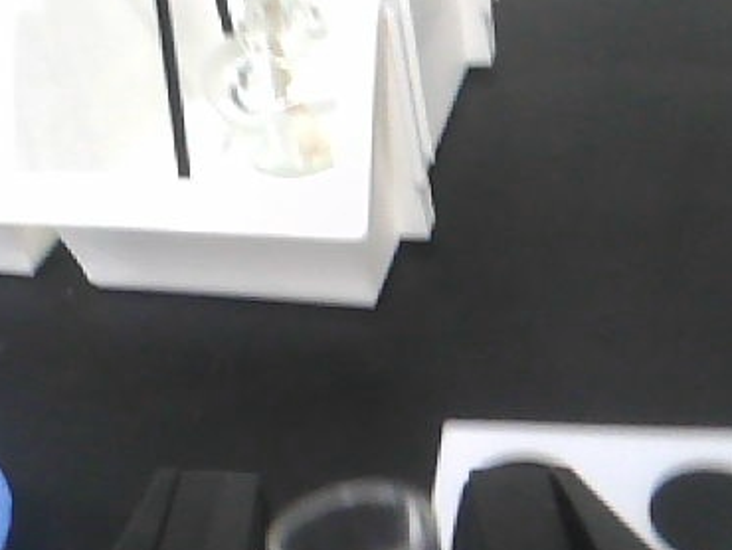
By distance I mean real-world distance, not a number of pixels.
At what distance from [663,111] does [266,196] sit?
188mm

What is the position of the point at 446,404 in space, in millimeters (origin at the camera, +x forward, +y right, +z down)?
(318, 26, 42)

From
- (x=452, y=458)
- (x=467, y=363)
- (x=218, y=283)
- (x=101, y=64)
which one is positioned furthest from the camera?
(x=101, y=64)

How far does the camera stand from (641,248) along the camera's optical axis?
35.4 cm

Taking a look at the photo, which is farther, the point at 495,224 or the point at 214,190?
the point at 495,224

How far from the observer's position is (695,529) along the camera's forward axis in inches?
10.67

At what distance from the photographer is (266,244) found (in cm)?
35.3

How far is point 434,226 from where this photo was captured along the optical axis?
1.256 ft

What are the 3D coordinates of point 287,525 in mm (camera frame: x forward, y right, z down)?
(108, -9, 28)

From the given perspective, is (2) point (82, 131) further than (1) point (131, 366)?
Yes

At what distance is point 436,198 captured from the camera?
39.4 centimetres

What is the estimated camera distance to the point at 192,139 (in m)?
0.43

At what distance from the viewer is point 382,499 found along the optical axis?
0.12 m

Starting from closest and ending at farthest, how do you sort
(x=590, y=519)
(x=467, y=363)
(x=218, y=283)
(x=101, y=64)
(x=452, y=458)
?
(x=590, y=519) < (x=452, y=458) < (x=467, y=363) < (x=218, y=283) < (x=101, y=64)

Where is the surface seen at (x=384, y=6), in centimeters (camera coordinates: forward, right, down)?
(31.2, 0.6, -8.5)

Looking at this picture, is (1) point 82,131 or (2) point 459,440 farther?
(1) point 82,131

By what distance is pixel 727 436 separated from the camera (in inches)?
11.46

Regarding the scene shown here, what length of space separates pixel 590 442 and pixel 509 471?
199 millimetres

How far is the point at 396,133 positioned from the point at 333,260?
0.165ft

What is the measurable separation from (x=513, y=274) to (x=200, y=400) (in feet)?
0.40

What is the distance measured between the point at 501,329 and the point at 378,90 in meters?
0.09

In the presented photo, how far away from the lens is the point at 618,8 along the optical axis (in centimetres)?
47.6

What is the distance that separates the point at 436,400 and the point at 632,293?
8.0 cm
